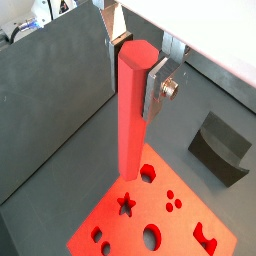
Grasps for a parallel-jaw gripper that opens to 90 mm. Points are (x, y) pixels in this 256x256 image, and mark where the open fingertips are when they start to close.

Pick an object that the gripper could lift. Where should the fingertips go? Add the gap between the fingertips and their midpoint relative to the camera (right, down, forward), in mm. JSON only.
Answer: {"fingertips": [[208, 171], [227, 159]], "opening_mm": 62, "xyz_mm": [227, 66, 378]}

